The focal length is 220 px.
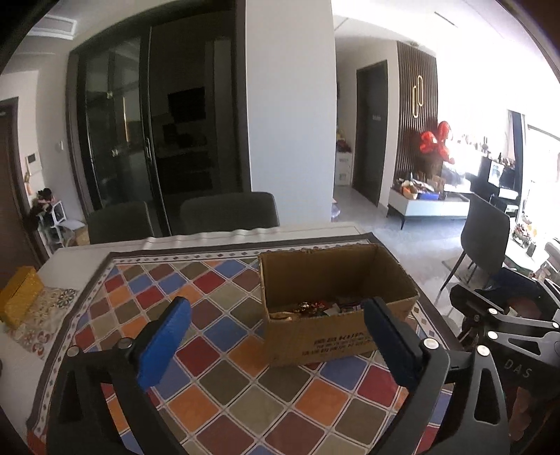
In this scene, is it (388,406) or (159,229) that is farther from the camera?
(159,229)

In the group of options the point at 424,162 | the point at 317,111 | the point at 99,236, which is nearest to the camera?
the point at 99,236

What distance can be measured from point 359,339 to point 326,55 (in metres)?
1.559

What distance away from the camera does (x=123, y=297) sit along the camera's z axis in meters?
0.454

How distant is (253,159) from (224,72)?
2.275 ft

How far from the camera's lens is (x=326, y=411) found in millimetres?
249

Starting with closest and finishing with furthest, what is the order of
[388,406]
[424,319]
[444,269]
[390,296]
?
[388,406] → [390,296] → [424,319] → [444,269]

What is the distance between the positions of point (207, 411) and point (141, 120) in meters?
1.698

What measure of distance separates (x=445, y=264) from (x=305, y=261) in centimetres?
204.1

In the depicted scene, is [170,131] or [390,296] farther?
[170,131]

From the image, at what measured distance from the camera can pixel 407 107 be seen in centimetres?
183.0

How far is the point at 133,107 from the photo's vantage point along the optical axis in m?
1.113

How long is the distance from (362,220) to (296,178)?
1350 mm

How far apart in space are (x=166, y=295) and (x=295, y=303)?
31.6 cm

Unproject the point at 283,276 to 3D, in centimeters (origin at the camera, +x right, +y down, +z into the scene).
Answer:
(1.1, 7.1, 39.4)

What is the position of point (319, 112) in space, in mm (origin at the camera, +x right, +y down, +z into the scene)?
(281, -830, 1233)

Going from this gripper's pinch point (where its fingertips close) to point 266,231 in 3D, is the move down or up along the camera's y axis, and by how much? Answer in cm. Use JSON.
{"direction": "up", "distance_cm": 5.8}

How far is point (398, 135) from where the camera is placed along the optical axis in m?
2.023

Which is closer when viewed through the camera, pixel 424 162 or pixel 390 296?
pixel 390 296

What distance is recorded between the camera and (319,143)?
4.411 feet

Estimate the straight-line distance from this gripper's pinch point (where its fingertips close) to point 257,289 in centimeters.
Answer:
38.3

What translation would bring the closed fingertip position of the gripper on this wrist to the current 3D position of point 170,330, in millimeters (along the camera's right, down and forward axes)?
(-52, 10, -41)

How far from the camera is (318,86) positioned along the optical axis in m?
1.138

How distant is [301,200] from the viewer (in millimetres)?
1547

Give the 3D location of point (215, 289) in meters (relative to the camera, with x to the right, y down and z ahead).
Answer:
(-0.151, 0.125, 0.501)

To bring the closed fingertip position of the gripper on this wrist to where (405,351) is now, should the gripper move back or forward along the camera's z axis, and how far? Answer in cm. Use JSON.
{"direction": "back", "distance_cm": 6.4}

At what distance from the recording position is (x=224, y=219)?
0.768 meters
